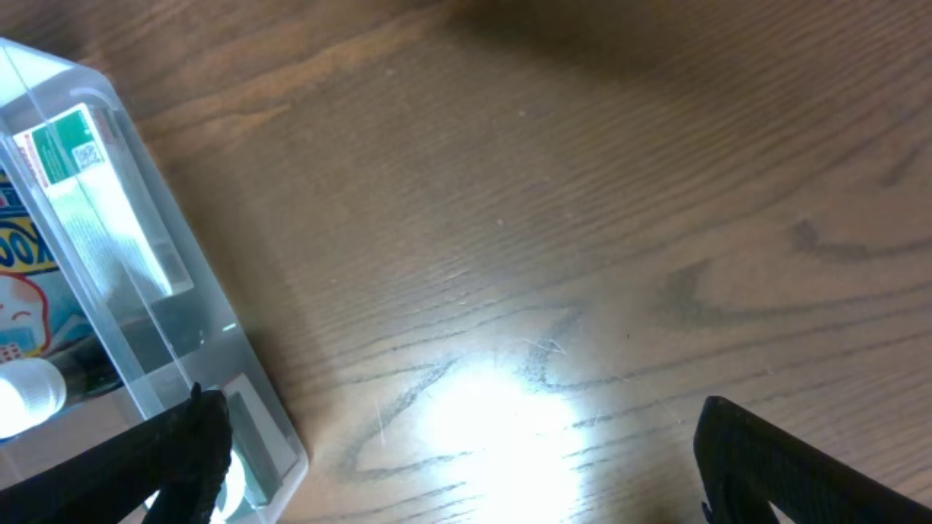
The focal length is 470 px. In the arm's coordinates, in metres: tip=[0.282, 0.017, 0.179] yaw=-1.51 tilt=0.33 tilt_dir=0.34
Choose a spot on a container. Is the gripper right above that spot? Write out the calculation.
Container: pixel (76, 160)
Where the gripper would land: (494, 284)
Offset right in the picture ~ -0.238 m
Offset up in the picture ~ 0.073 m
Picture right, in the arm's axes = (cos(yaw), sin(yaw)) = (cos(-1.51), sin(-1.51)) = (0.061, -0.998)
Picture up, in the arm's axes = (-sin(yaw), cos(yaw)) = (0.998, 0.061)
Move = offset right * picture right + offset up * picture up = -0.238 * (0.061, -0.998) + 0.073 * (0.998, 0.061) = (0.058, 0.242) m
New position = tip + move = (0.282, 0.017) + (0.058, 0.242) = (0.340, 0.259) m
Distance to move = sqrt(0.058**2 + 0.242**2) = 0.249 m
Lined up (within 0.02 m)? 0.249 >= 0.02, so no
